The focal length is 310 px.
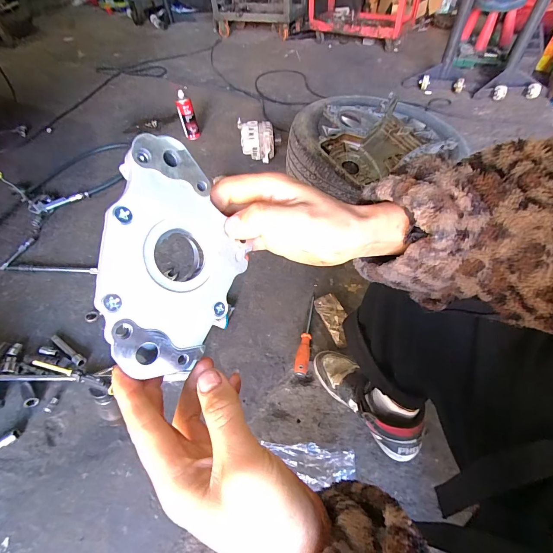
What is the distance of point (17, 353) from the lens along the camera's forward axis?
0.724 meters

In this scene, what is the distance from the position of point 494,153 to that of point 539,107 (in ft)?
6.913

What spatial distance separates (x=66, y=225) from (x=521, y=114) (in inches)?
90.74

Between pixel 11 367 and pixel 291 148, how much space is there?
3.267 ft

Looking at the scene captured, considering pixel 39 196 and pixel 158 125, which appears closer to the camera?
pixel 39 196

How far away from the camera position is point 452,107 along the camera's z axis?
1.772 metres

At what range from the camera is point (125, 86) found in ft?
6.119

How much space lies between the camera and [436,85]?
6.527 feet

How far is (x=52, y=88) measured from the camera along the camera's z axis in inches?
72.41

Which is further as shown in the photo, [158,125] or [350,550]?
[158,125]

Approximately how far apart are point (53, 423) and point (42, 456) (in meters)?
0.061

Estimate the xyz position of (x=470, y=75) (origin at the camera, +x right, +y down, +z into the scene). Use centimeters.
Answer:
(122.6, -127.0, 195.1)

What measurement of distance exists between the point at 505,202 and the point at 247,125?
114.3 cm

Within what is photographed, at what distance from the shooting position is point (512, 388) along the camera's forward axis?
406 millimetres

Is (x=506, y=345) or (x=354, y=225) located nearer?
(x=354, y=225)

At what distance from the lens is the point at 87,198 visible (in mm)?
1154

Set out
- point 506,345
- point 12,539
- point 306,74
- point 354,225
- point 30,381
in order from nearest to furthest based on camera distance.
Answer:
point 354,225 → point 506,345 → point 12,539 → point 30,381 → point 306,74

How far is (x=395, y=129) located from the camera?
967mm

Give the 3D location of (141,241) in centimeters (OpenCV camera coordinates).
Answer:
(-8.8, -2.3, 20.1)

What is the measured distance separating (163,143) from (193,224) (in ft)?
0.185

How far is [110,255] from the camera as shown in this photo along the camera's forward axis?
0.624 feet

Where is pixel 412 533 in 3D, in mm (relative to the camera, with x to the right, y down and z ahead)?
(70, 132, 159)

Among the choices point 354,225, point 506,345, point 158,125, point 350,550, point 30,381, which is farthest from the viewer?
point 158,125
